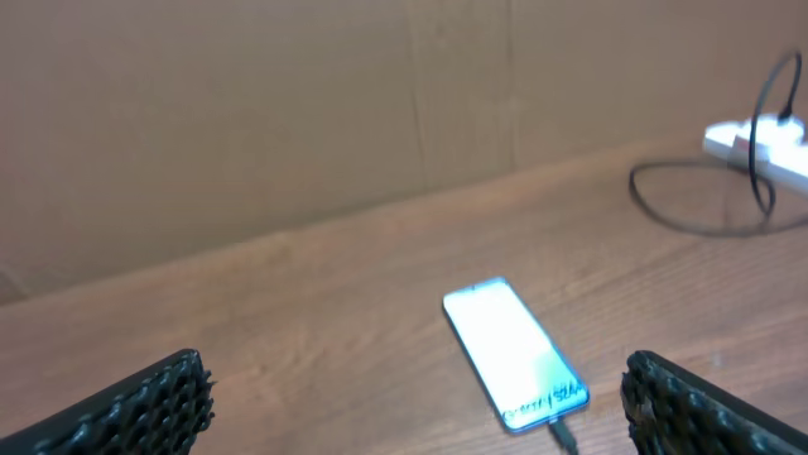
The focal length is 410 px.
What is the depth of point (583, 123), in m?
0.660
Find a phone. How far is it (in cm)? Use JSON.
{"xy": [537, 391], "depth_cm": 34.2}
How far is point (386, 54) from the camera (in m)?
0.547
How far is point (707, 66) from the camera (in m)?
0.659
